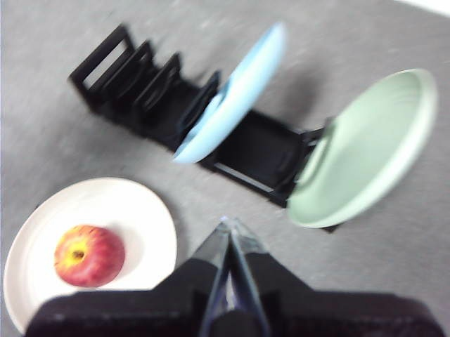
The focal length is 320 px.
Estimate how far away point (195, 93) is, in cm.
50.6
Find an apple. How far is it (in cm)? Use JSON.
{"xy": [89, 253], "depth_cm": 34.0}
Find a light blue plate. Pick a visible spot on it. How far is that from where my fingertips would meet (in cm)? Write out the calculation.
Where the fingertips would meet: at (230, 228), depth ~ 13.4 cm
Light blue plate: at (236, 97), depth ~ 29.2 cm
Forward = object depth - fingertip depth = 29.2 - 13.4 = 15.8 cm
Right of the fingertips ~ 0.6 cm
Down from the fingertips ~ -9.0 cm
Total distance = sqrt(forward**2 + right**2 + down**2) = sqrt(15.8**2 + 0.6**2 + (-9.0)**2) = 18.2 cm
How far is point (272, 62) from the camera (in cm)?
30.9
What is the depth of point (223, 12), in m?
0.599
